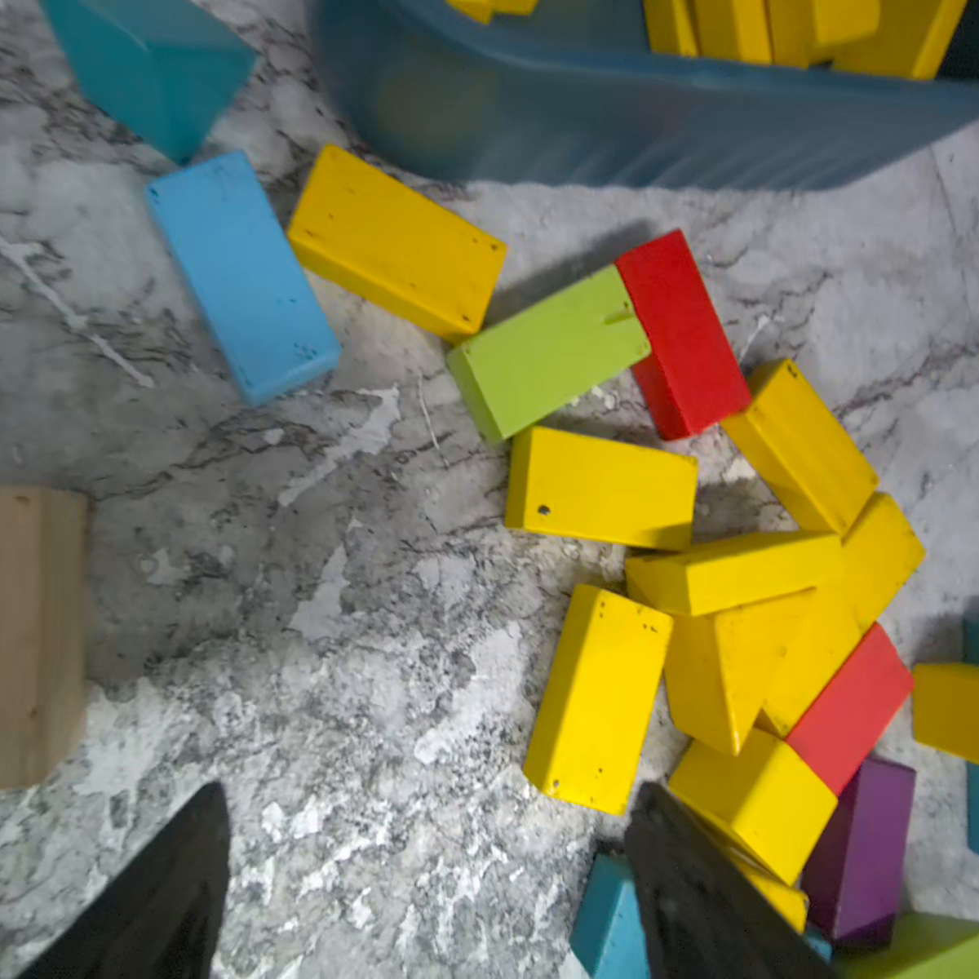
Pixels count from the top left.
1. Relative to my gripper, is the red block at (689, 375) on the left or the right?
right
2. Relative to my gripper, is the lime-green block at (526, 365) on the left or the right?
right
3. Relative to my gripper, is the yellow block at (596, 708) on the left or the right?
right
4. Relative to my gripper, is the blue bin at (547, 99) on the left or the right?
right
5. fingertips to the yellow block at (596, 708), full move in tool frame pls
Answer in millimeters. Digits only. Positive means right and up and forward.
(52, -38, 57)
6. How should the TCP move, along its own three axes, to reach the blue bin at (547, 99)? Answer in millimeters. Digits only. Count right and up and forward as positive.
(29, 108, 86)
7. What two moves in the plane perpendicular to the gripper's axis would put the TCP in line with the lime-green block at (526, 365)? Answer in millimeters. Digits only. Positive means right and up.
(31, 48)
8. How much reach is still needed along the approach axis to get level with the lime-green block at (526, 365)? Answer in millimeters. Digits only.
98
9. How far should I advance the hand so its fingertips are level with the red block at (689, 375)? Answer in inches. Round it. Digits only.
4
